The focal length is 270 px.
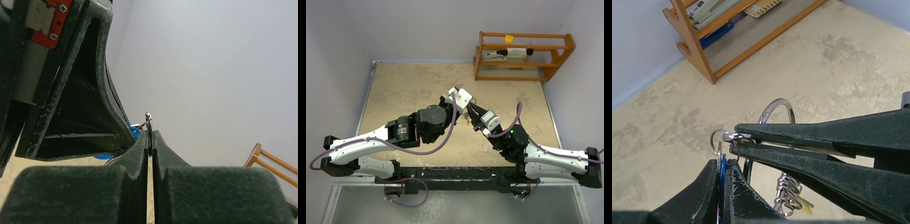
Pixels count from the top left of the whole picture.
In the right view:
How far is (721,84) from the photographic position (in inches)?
27.28

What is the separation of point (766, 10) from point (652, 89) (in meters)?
0.413

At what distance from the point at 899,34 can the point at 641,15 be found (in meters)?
0.644

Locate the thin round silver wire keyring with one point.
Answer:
[778, 100]

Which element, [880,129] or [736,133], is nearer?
[880,129]

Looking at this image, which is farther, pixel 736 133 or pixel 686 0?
pixel 686 0

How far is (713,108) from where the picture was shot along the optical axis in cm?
65.7

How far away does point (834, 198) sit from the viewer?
13.7 centimetres

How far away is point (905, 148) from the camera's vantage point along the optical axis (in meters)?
0.090

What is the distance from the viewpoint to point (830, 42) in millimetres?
706

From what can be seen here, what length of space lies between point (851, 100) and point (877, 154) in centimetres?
53.2

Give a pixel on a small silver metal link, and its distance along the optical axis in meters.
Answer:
(735,137), 0.125 meters

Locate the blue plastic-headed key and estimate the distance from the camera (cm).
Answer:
(722, 176), 11.3 cm

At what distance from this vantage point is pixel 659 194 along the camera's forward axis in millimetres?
555

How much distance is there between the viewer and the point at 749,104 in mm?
644

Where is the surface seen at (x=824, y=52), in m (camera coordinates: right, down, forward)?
(0.159, -0.151, 0.692)

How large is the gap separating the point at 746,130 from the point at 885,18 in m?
0.766

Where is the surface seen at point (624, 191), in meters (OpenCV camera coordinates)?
(-0.311, 0.180, 0.573)

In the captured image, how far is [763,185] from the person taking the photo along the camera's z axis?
0.532 metres

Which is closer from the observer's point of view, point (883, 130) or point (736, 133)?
point (883, 130)
